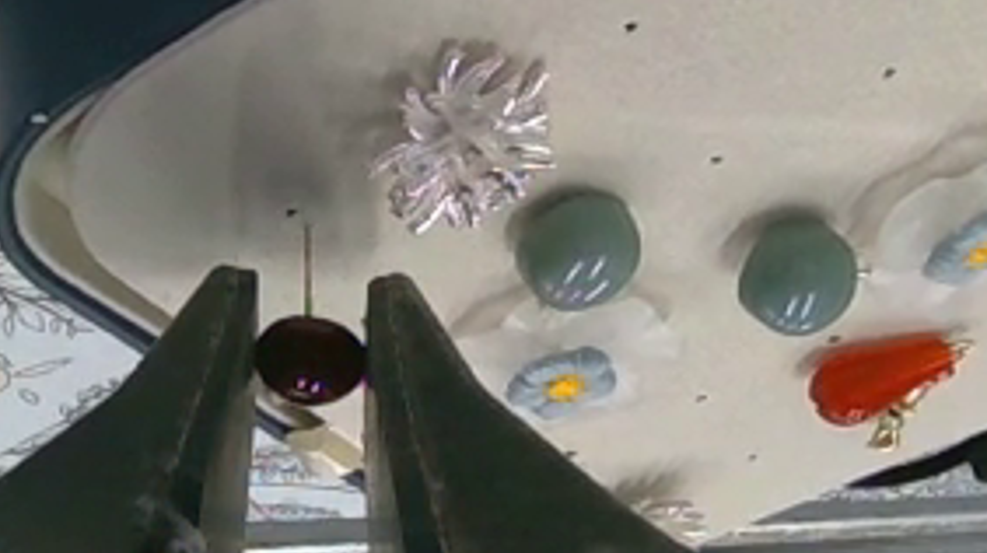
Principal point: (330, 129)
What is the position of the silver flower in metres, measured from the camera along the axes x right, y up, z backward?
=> [0.015, 0.000, -0.137]
